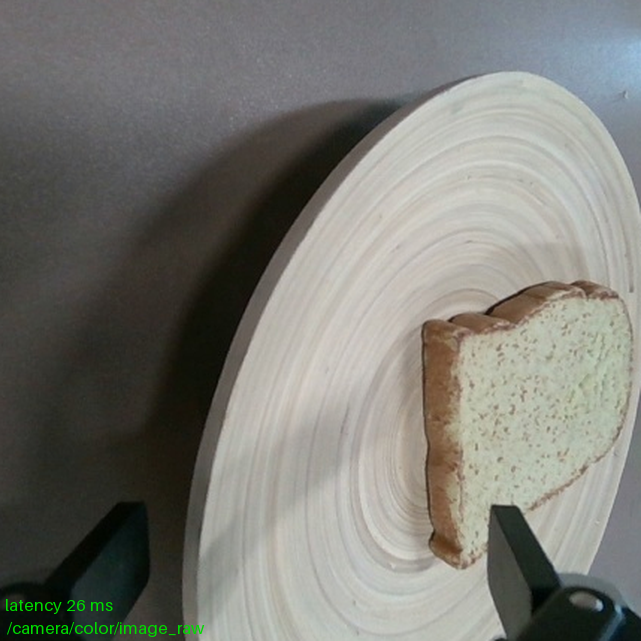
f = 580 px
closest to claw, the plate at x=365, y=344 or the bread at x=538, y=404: the plate
